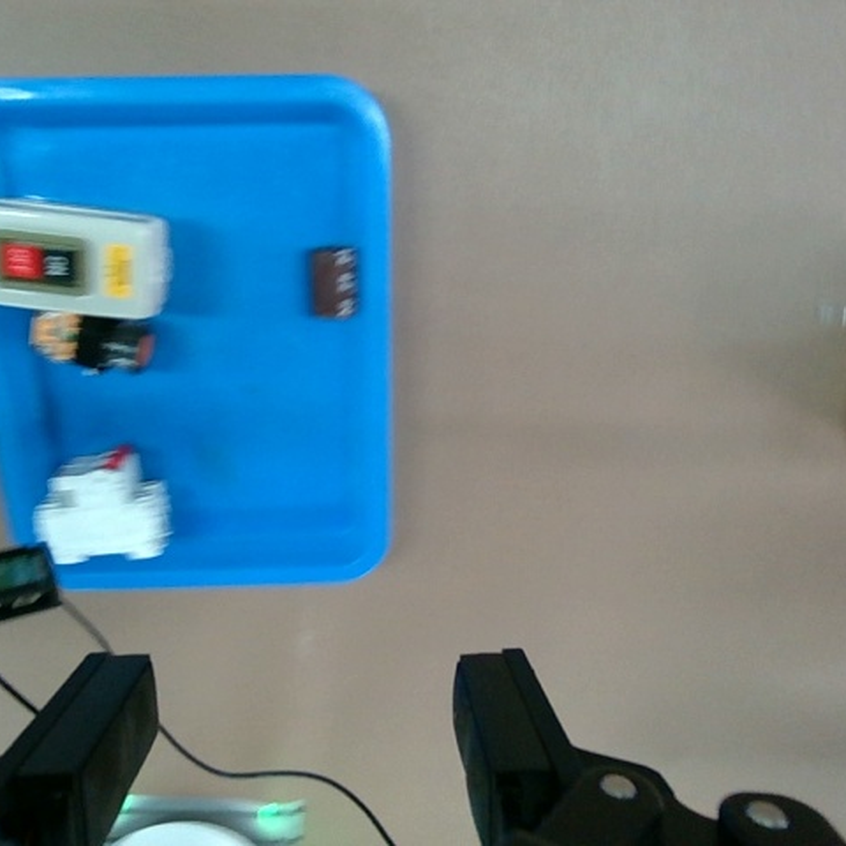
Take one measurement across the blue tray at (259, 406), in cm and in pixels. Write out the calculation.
Actual span: about 32.8 cm
Edges: (155, 77), (160, 585)
Apparent span = sqrt((160 - 155)^2 + (585 - 77)^2) = 508 px
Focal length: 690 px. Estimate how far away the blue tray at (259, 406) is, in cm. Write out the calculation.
Depth = focal length * actual span / apparent span = 690 * 32.8 / 508 = 44.6 cm
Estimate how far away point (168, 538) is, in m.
0.50
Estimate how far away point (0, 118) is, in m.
0.39
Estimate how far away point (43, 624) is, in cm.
54.1
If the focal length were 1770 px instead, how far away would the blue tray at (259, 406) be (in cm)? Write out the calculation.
Depth = focal length * actual span / apparent span = 1770 * 32.8 / 508 = 114.3 cm
